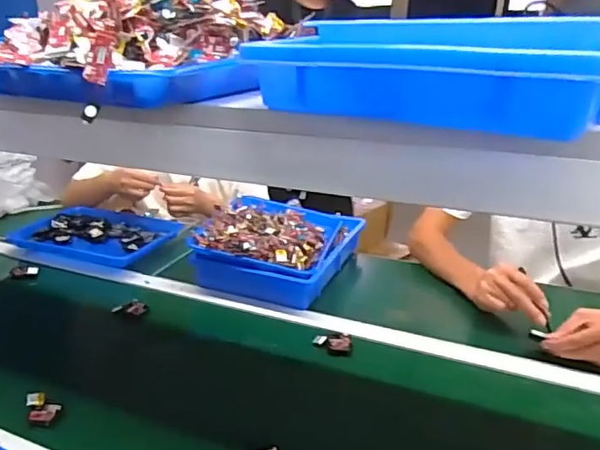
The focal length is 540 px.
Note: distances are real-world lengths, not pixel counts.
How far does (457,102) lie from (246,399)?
42.46 inches

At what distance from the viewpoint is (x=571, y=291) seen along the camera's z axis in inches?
43.12

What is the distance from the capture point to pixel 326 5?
5.411ft

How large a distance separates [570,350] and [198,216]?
0.814 metres

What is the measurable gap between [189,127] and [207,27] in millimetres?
90

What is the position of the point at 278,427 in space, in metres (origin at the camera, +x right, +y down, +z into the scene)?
(-0.054, 0.471, 1.253)

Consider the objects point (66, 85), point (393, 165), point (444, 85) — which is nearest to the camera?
point (444, 85)

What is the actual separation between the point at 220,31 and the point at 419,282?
737 millimetres

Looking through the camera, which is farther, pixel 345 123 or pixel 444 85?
pixel 345 123

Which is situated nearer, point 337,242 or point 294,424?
point 337,242

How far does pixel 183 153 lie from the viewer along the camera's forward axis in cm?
40.2

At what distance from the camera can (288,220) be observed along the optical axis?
3.711ft

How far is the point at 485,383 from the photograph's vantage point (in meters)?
1.150

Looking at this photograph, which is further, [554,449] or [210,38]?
[554,449]

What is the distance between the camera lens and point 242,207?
3.708 feet

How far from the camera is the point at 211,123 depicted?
0.389 metres

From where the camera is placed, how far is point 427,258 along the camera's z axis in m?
1.062

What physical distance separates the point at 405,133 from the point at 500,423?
1.015 m

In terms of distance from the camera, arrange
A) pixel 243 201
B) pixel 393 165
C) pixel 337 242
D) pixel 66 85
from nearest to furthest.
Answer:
pixel 66 85, pixel 393 165, pixel 337 242, pixel 243 201

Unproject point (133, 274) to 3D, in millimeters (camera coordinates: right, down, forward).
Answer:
(-312, 92, 976)

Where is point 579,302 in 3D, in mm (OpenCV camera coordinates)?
(526, 147, 1097)

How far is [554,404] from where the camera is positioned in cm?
110.0

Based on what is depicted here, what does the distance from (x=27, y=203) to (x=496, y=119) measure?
50.22 inches
